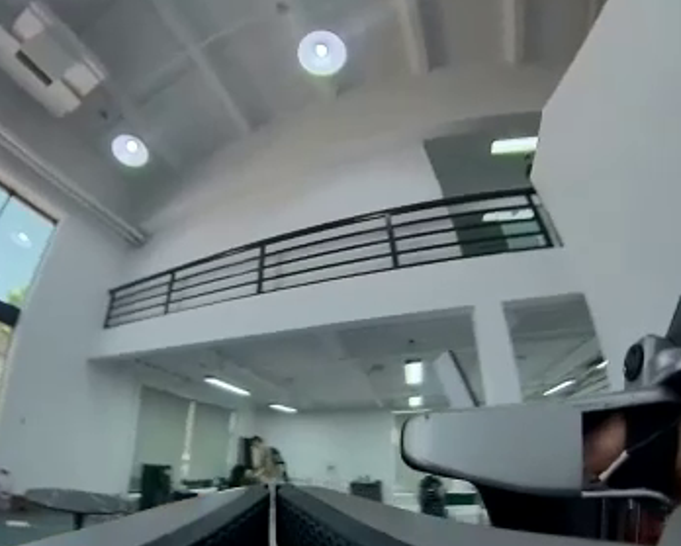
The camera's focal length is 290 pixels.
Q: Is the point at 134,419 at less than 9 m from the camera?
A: Yep.
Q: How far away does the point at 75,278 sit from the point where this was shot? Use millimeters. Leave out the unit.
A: 3495
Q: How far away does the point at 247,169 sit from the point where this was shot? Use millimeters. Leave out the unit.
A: 4359
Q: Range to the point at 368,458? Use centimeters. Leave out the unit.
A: 541.5
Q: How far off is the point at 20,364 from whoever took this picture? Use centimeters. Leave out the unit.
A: 233.6
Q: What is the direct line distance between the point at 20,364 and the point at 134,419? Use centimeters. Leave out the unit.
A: 215.0
